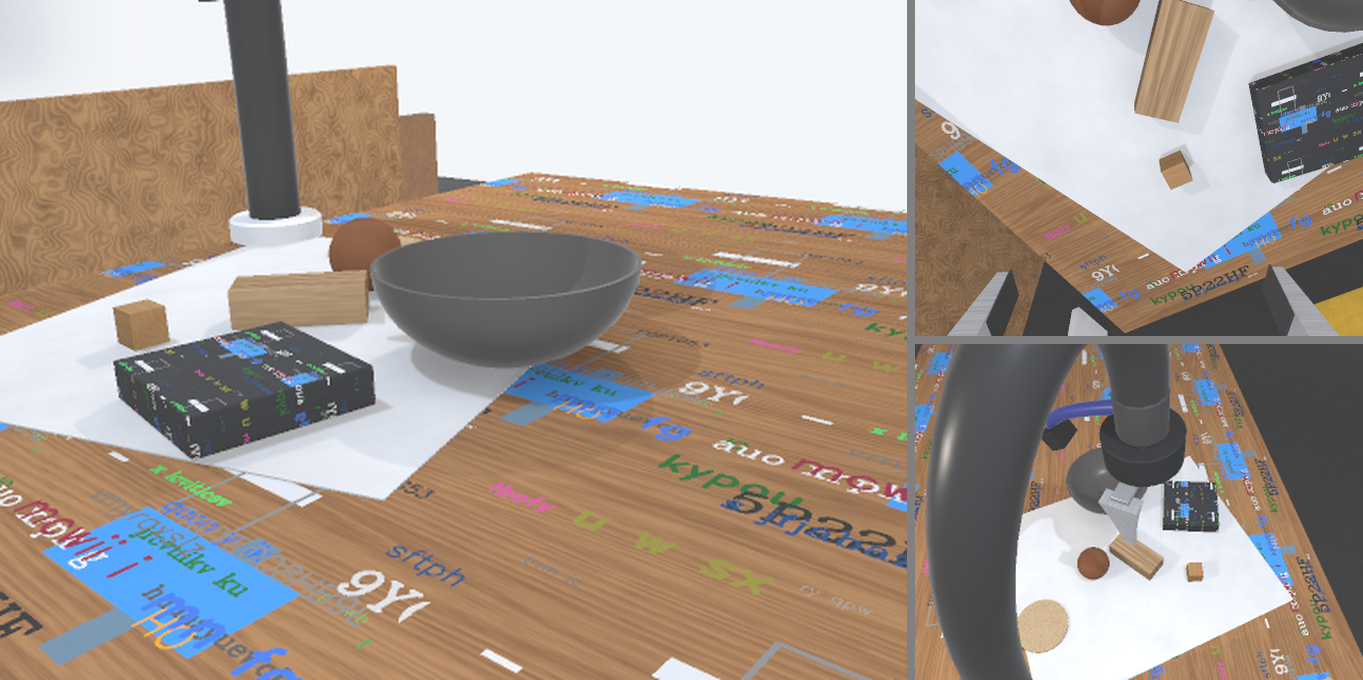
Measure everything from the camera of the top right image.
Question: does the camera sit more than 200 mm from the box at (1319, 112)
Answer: yes

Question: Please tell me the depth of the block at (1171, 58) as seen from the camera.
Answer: 26.4 cm

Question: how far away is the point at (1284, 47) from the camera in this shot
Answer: 28.8 cm

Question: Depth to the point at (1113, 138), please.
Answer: 33.0 cm

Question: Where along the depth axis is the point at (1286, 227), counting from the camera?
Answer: 39.7 cm

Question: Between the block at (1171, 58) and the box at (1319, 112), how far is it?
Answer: 14.8 cm

